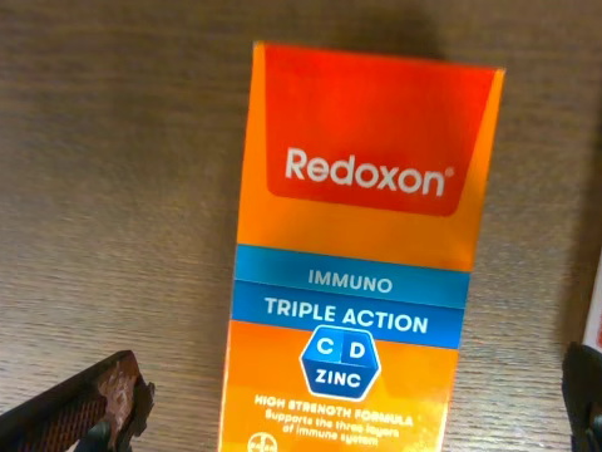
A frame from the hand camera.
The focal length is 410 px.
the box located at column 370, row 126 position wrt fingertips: right by 0.01 m, then up by 0.05 m, then forward by 0.04 m
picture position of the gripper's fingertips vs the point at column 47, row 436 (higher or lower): higher
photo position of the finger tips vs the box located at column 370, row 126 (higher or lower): lower
